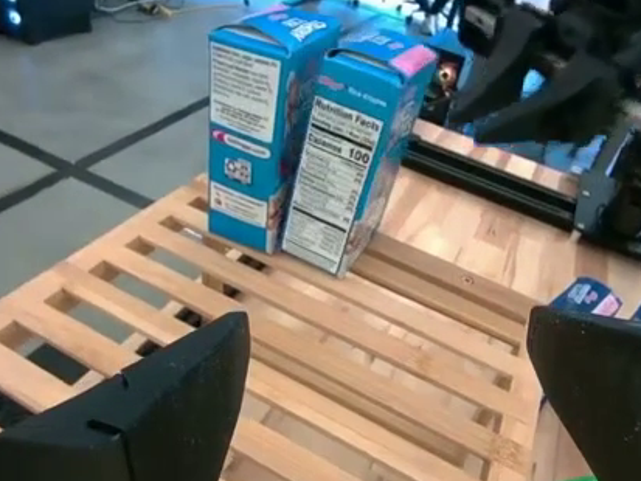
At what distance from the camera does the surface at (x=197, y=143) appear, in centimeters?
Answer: 237.9 cm
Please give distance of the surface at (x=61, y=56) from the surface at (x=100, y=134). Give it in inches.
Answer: 35.7 in
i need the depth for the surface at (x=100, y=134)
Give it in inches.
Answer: 91.6 in
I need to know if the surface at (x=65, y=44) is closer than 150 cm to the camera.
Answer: No
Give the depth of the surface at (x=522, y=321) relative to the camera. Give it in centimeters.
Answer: 31.6 cm
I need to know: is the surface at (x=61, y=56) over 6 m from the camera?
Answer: No
